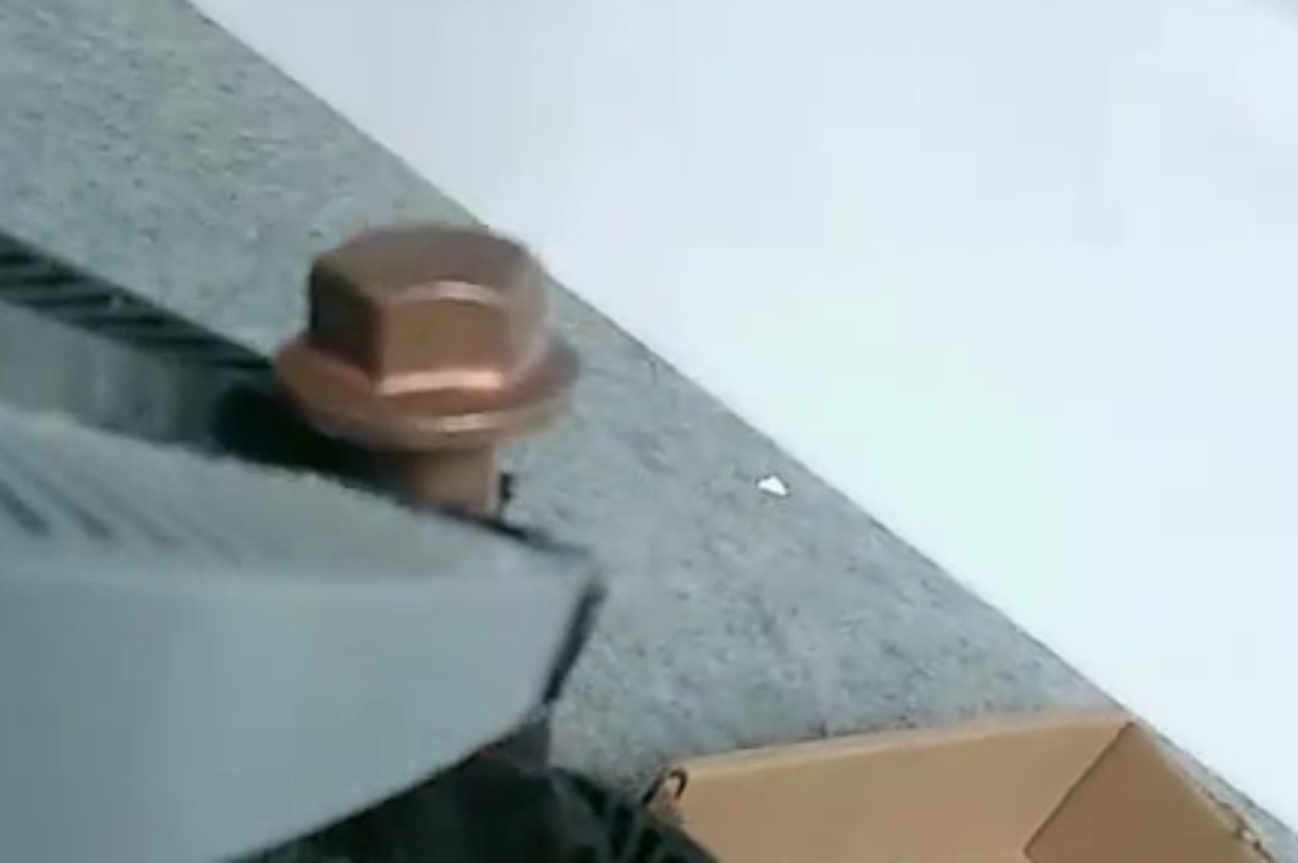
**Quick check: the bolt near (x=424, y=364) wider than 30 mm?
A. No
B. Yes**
A

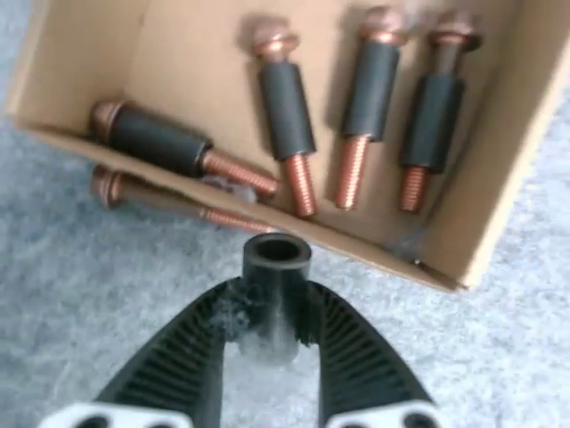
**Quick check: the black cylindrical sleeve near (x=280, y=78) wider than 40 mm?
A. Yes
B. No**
B

